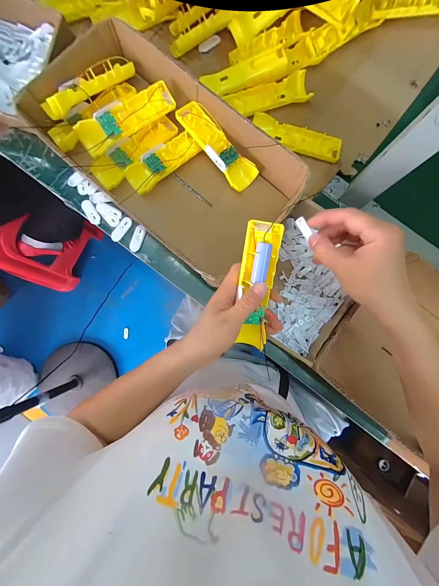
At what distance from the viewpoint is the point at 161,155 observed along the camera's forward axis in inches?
15.77

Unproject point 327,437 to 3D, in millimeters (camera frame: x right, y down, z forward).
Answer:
(258, 343, 561)

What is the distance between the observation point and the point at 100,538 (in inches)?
5.45

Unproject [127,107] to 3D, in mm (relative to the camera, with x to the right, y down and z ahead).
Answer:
(-148, -298, 377)

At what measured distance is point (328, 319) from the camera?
0.392 metres

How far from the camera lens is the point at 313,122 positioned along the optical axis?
1.477 feet

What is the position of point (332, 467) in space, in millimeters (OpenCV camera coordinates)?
(106, 165, 222)

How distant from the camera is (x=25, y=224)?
810 millimetres

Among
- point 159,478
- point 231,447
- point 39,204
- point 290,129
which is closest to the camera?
point 159,478

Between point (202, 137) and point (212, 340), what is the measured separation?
34.2 centimetres

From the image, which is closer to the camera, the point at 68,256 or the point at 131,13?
the point at 131,13

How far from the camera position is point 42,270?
3.245ft

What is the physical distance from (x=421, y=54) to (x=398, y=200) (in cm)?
28.2

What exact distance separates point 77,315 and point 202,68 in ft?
3.871

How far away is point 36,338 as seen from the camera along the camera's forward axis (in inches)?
47.95

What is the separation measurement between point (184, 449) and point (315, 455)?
129 millimetres

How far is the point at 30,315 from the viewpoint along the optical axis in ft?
3.905

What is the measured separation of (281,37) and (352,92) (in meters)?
0.168

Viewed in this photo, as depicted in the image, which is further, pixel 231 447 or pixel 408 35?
pixel 408 35

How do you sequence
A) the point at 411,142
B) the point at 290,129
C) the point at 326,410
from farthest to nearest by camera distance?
1. the point at 326,410
2. the point at 290,129
3. the point at 411,142

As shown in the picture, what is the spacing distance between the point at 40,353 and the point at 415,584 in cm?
151.1

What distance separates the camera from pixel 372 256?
0.794 ft

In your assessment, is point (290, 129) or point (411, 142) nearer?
point (411, 142)
